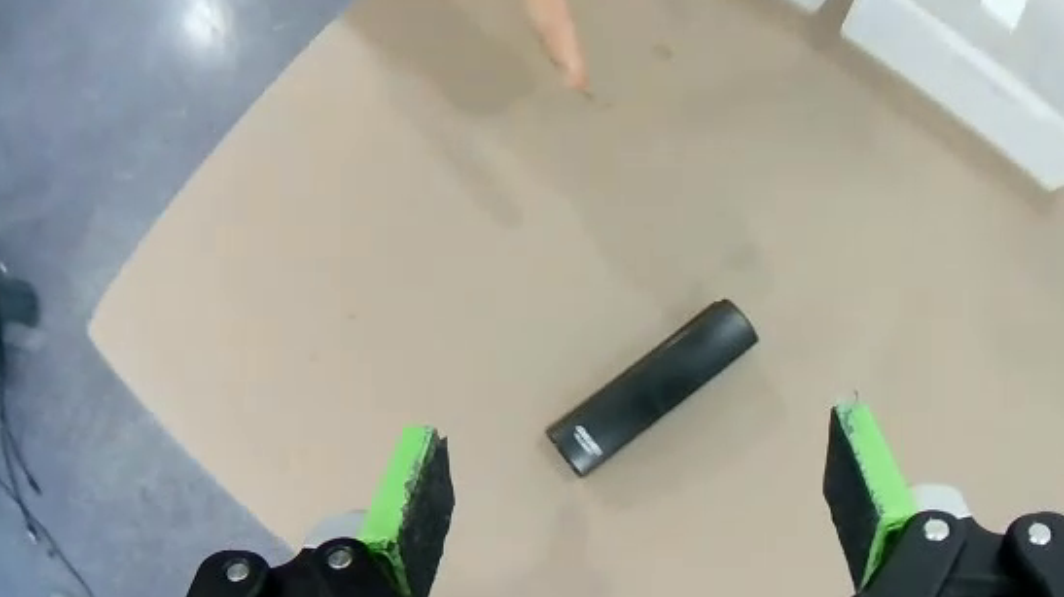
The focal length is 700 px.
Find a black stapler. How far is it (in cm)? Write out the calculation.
Position in the image: (654, 389)
Opposite edges: (561, 456), (744, 317)
Apparent size = √((744 - 561)² + (456 - 317)²) = 230 px
True size ≈ 11.2 cm
Distance from the camera = focal length · true size / apparent size = 700 · 11.2 / 230 = 34.1 cm
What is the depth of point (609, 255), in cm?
39.6
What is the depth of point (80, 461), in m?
1.130
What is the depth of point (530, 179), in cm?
40.5
